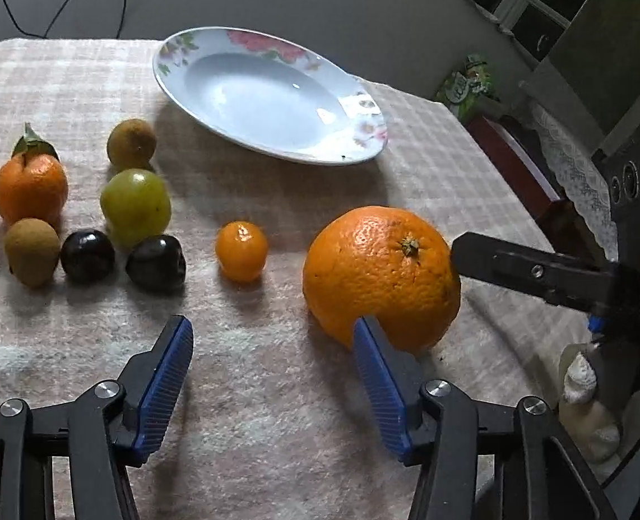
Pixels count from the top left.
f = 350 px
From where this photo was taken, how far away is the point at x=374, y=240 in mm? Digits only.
135
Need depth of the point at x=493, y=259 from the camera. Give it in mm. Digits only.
132
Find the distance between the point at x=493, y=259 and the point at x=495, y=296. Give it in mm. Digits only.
142
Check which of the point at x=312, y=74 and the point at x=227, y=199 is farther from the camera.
point at x=312, y=74
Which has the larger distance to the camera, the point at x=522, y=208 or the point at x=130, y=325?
point at x=522, y=208
